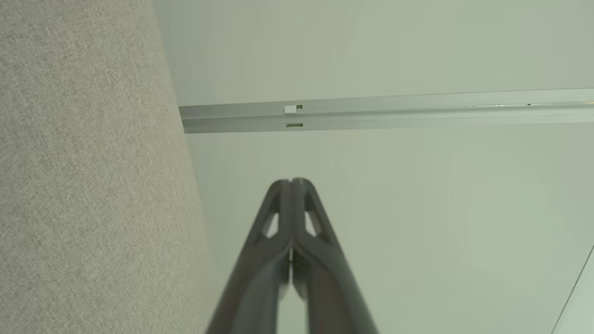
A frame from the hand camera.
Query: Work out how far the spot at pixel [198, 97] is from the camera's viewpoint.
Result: 0.730 m
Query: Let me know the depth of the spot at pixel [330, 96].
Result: 0.717 m
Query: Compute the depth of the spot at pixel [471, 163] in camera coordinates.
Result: 0.783 m
